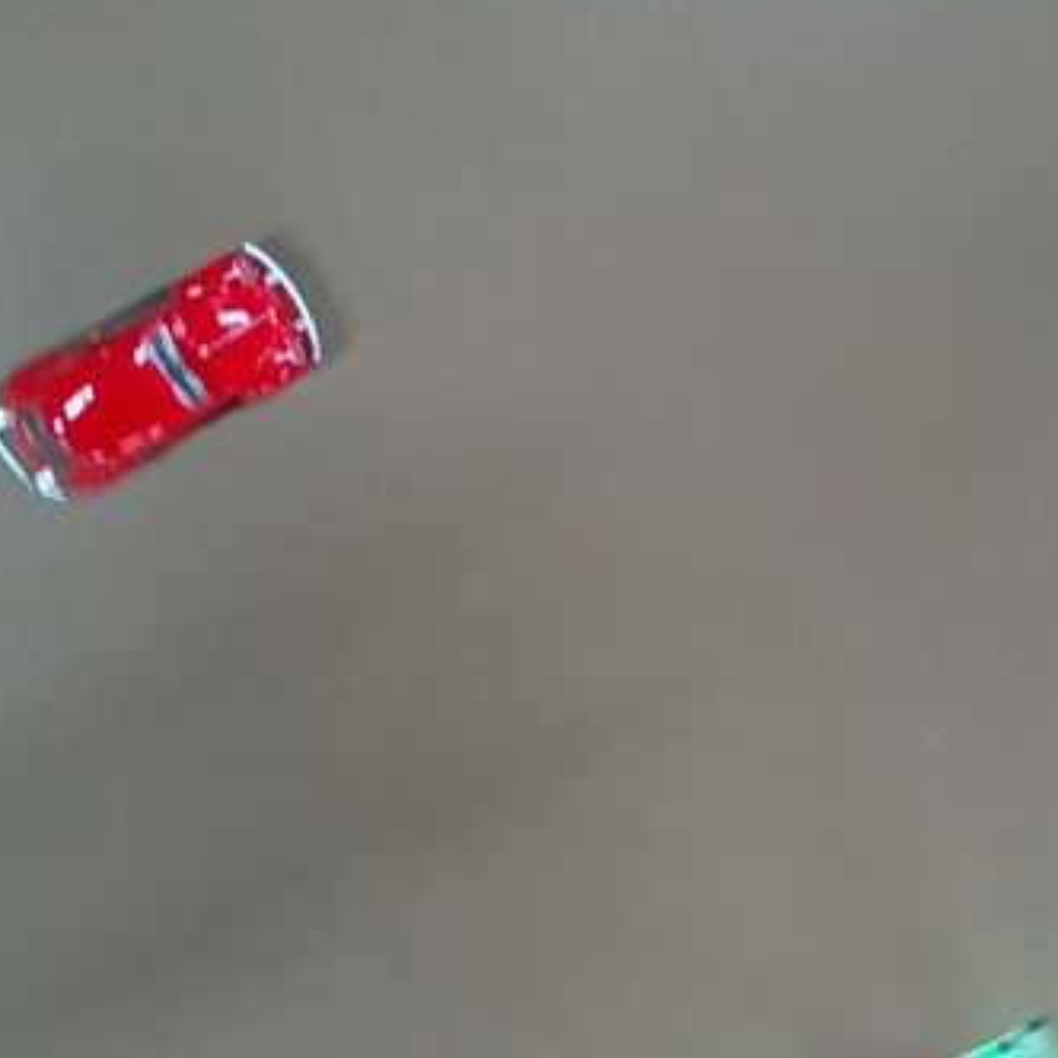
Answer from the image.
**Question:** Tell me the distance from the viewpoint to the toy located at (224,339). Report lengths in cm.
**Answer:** around 40.6 centimeters

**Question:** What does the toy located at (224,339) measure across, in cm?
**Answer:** around 4.3 centimeters

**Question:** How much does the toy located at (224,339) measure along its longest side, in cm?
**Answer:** around 12.0 centimeters

